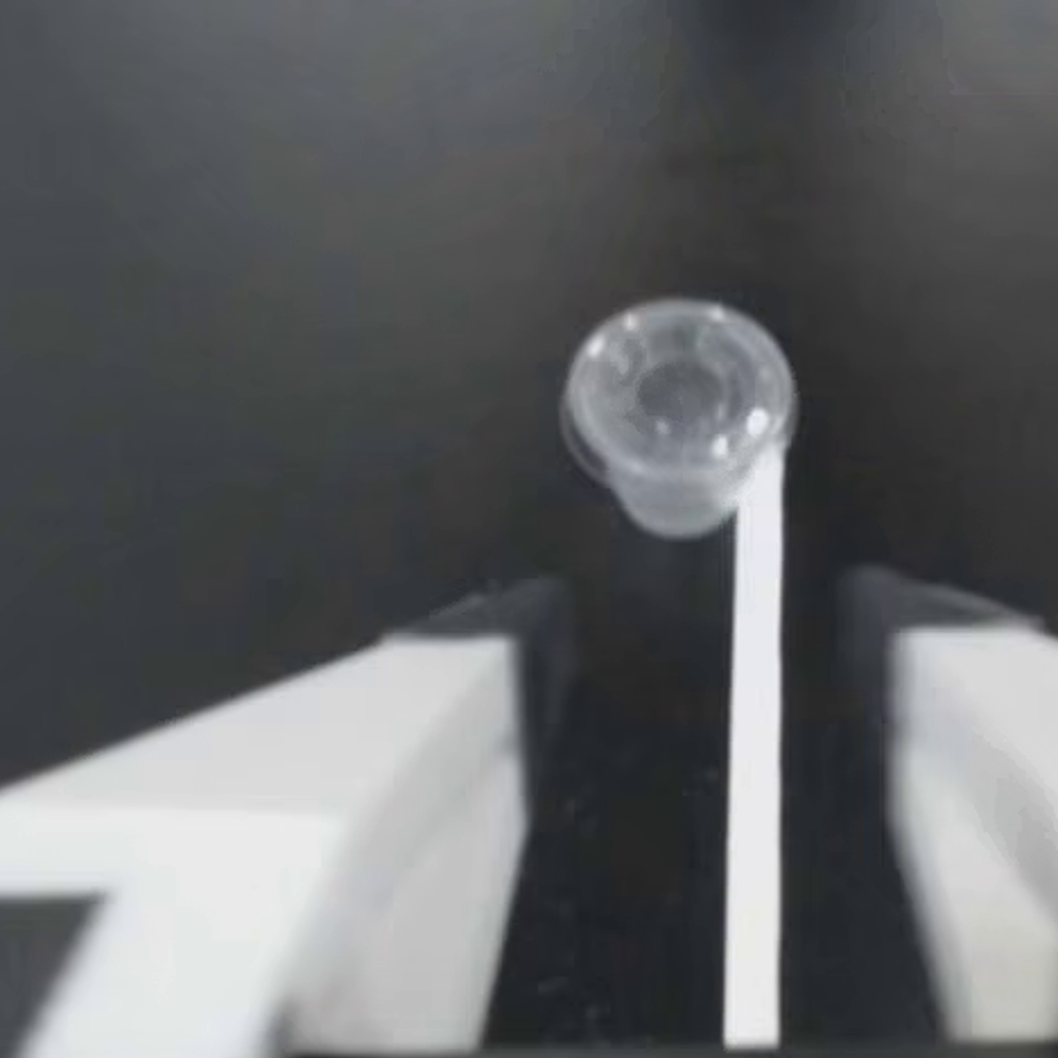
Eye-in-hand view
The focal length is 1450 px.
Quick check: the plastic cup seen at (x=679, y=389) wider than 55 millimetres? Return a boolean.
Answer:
false
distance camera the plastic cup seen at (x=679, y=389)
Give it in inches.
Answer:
11.0 inches
